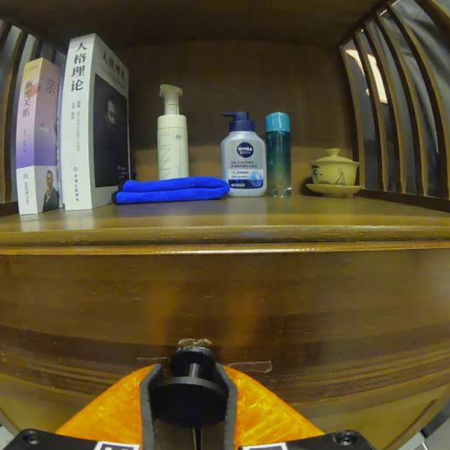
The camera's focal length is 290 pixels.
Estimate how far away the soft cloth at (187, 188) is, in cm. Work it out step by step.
Real size: about 13.8 cm
Edges: (115, 192), (229, 186)
Size in the image = sqrt((229 - 115)^2 + (192 - 186)^2) = 114 px
Depth = focal length * real size / size in the image = 290 * 13.8 / 114 = 35.1 cm
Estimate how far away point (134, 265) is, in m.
0.143
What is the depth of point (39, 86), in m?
0.255
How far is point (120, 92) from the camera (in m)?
0.363
